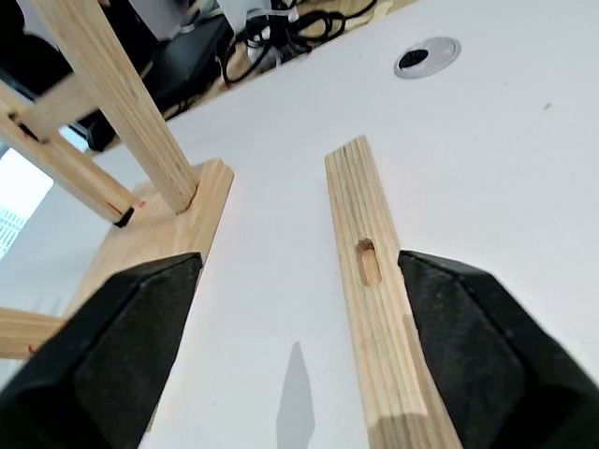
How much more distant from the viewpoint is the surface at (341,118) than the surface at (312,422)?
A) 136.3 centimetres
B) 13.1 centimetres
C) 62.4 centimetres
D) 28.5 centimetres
B
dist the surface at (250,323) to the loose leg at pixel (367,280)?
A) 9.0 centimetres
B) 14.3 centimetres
A
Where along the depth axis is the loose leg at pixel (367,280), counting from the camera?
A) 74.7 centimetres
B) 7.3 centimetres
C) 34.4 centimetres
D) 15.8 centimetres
D
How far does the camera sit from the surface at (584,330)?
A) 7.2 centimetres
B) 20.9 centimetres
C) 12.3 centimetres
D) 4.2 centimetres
C
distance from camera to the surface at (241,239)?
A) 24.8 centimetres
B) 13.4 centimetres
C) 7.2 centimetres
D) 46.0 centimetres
A
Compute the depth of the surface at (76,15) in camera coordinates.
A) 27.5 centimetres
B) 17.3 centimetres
B
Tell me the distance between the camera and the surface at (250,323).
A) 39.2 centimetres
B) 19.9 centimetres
B
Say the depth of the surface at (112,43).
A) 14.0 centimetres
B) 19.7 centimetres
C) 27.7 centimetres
B
